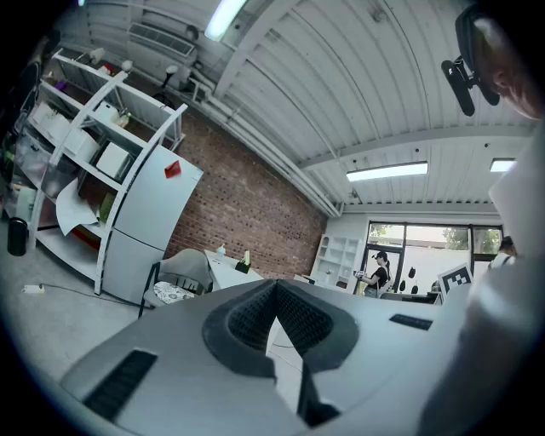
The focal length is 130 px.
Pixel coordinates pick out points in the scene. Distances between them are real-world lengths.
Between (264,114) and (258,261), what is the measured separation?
2.528 metres

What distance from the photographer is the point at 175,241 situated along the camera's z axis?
1467mm

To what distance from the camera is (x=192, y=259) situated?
108.0cm

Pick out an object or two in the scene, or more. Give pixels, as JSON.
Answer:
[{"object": "table", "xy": [224, 266]}]

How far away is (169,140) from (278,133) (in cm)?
170.5

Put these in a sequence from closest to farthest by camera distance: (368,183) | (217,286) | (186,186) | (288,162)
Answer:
(217,286)
(186,186)
(288,162)
(368,183)

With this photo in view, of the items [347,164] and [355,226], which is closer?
[347,164]

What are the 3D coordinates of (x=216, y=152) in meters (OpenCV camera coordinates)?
(-0.894, -0.981, 1.765)

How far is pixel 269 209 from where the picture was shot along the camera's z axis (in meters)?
2.419

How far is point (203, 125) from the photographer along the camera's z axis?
5.230 ft

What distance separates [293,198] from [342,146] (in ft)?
4.715

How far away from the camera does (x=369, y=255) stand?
9.236ft

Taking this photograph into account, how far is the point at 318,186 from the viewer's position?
3.088m

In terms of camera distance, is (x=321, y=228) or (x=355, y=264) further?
(x=321, y=228)

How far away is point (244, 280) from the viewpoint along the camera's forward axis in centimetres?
106.2

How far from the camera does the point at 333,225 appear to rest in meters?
3.611

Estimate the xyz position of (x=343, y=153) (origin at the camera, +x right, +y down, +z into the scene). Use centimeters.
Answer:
(108.6, -100.1, 179.0)

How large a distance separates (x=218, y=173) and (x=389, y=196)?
11.447 feet
